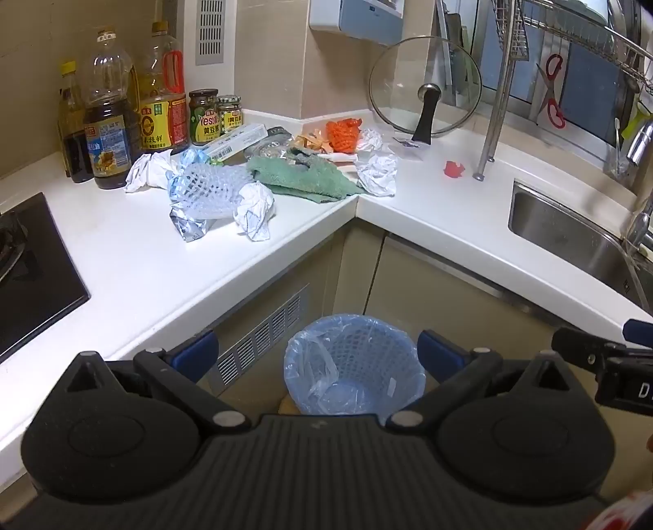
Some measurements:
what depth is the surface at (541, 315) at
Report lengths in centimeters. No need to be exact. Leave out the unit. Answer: 36
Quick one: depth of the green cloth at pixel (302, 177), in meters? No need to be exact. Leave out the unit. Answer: 0.42
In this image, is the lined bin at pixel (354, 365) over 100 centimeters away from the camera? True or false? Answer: False
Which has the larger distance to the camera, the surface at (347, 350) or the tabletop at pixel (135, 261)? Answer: surface at (347, 350)
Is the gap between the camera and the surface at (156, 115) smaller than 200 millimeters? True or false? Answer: False
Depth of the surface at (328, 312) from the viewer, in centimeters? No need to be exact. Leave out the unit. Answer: 65
